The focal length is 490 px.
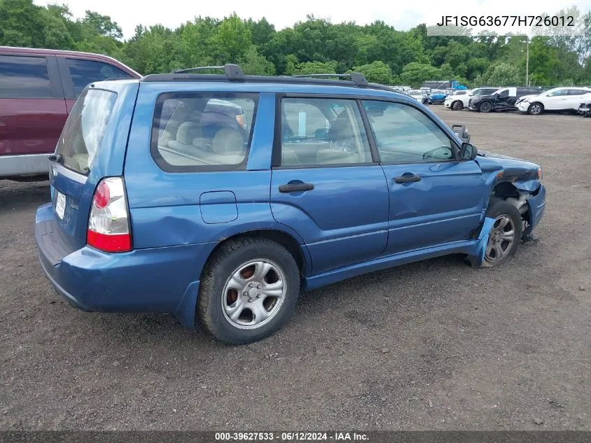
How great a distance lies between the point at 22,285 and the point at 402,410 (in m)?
3.26

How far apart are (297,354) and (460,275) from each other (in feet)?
6.76

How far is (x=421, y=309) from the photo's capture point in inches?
150

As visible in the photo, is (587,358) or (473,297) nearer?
(587,358)

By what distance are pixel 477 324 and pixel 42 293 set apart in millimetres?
3403

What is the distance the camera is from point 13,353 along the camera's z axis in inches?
121

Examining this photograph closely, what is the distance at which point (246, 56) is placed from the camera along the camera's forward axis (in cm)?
7224

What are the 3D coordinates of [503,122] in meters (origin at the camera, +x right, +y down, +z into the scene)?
(9.37, -4.44, 21.96)

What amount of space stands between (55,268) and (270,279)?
132 centimetres

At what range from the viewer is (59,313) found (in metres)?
3.62

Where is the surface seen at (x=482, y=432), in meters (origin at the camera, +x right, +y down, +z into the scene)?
(0.95, 1.07, 2.47)

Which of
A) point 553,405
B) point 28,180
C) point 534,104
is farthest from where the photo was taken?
point 534,104

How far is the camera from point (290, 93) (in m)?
3.36

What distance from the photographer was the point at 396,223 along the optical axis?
148 inches

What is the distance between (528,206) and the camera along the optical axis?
502 centimetres

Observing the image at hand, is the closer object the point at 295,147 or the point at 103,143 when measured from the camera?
the point at 103,143

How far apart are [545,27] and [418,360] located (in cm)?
7384

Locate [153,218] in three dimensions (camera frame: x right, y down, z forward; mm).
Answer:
(-794, -20, 2720)

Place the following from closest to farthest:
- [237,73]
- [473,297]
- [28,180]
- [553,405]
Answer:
[553,405], [237,73], [473,297], [28,180]

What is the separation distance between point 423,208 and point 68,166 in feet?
8.65

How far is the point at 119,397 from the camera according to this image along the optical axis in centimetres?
269

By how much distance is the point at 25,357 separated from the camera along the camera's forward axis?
3.03 m

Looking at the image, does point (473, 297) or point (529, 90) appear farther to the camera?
point (529, 90)
